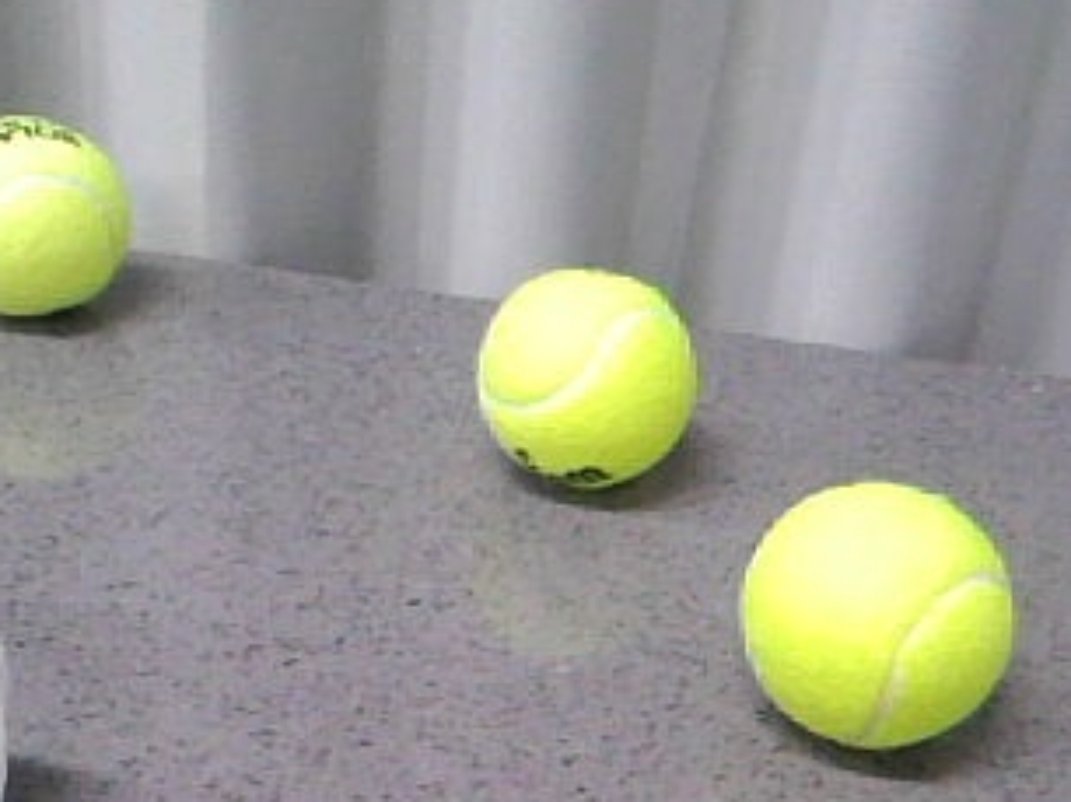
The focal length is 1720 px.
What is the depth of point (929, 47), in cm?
59.6
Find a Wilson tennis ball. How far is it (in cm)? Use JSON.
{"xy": [586, 369], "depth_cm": 50.3}
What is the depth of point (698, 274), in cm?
67.2
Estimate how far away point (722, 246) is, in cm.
66.4
